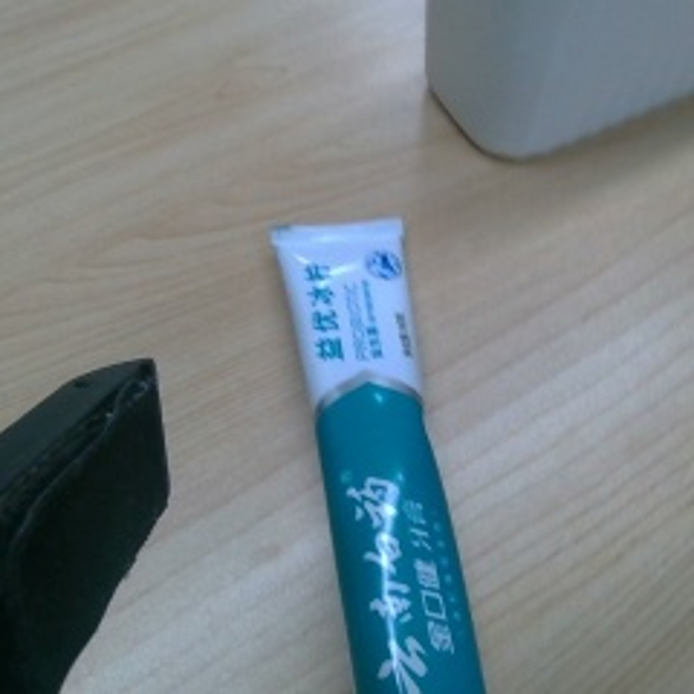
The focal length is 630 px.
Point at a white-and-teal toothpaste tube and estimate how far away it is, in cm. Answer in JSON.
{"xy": [342, 261], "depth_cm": 20.8}
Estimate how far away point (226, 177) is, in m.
0.24
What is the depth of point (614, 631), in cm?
16.9
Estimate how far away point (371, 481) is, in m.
0.17
